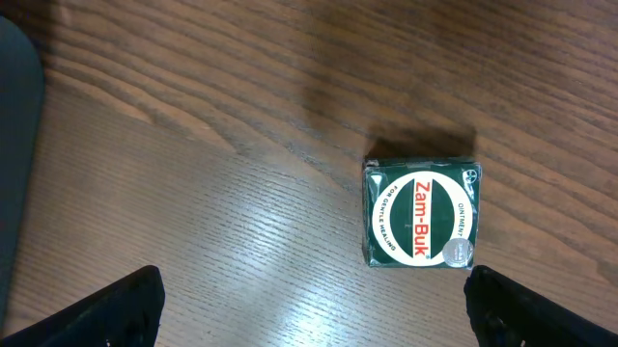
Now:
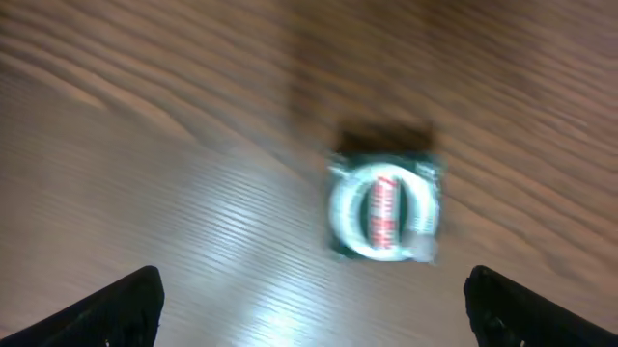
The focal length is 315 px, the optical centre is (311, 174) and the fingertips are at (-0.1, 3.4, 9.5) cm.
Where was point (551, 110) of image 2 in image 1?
[597, 107]
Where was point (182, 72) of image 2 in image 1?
[221, 85]
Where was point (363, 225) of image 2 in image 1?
[395, 230]
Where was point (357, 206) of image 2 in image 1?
[389, 211]
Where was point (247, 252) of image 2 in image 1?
[282, 257]
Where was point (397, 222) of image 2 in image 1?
[429, 226]
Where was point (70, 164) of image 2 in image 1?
[118, 174]
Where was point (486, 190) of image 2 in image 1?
[528, 194]
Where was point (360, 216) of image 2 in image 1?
[392, 221]
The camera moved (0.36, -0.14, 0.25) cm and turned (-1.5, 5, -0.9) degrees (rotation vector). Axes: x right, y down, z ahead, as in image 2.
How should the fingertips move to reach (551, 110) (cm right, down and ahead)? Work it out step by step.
Same point in image 1: (597, 107)
Lens distortion: small
Without the rotation = (597, 107) rotated by (1.5, -5, 0.9) degrees = (553, 107)
Parallax in y = 107 - 110 = -3 px, too small to triangulate
Depth by eye: about 18.9 cm
Right of the camera: about 14.6 cm
Down from the camera: about -3.9 cm
From the fingertips = (right, down, depth) - fingertips = (14.6, -3.9, 18.9) - (-0.1, 3.4, 9.5) = (14.7, -7.3, 9.4) cm
Between the fingers? no
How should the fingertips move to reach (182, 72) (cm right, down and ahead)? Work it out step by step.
Same point in image 1: (221, 85)
Lens distortion: small
Without the rotation = (221, 85) rotated by (1.5, -5, 0.9) degrees = (191, 72)
Parallax in x = 191 - 182 = 9 px, too small to triangulate
Depth by eye: about 18.9 cm
Right of the camera: about -7.9 cm
Down from the camera: about -6.1 cm
From the fingertips = (right, down, depth) - fingertips = (-7.9, -6.1, 18.9) - (-0.1, 3.4, 9.5) = (-7.8, -9.5, 9.4) cm
Between the fingers? no
